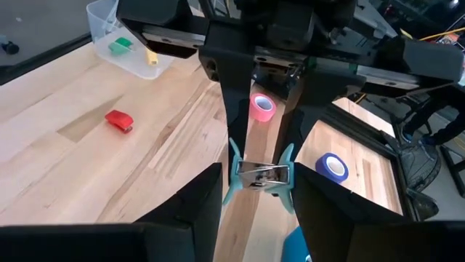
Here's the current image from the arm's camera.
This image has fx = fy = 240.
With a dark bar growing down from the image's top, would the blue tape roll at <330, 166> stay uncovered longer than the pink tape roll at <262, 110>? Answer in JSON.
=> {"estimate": "yes"}
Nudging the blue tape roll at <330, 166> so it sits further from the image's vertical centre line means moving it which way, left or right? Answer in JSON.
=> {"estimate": "right"}
